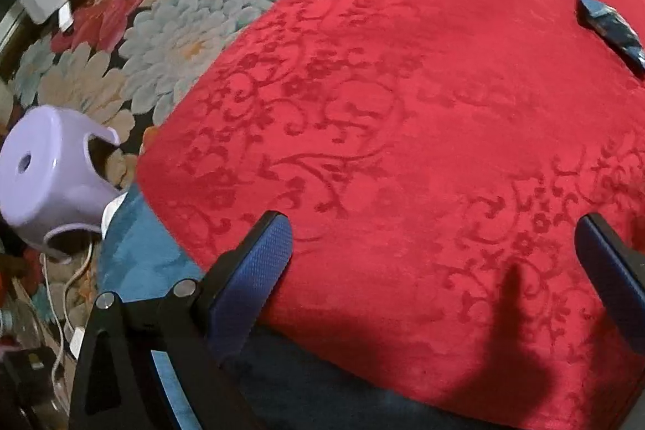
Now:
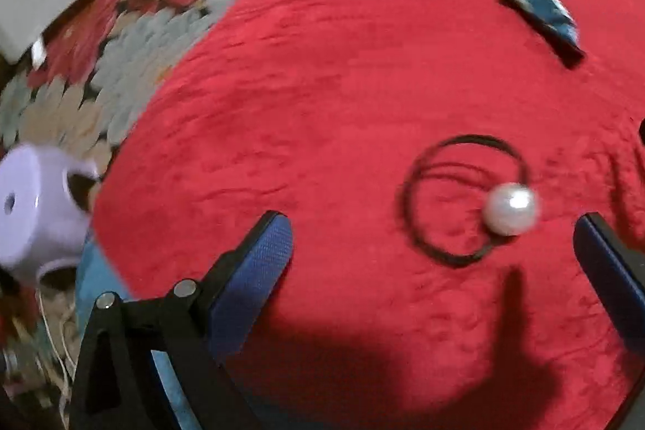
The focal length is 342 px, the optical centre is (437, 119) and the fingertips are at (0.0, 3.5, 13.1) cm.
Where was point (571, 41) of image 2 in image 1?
[639, 62]
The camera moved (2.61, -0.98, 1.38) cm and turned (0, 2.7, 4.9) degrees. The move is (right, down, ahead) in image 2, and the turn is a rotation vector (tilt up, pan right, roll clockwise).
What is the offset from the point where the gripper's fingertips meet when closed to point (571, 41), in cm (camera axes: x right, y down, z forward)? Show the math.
Same point in image 1: (639, 62)
Lens distortion: too large to triangulate
Depth ≈ 21.2 cm
Right of the camera ≈ 8.9 cm
Down from the camera ≈ -5.2 cm
Offset = (right, down, depth) − fingertips = (8.9, -5.2, 21.2) − (0.0, 3.5, 13.1) = (8.9, -8.7, 8.1) cm
If I closed now, would that point be between the fingertips? no
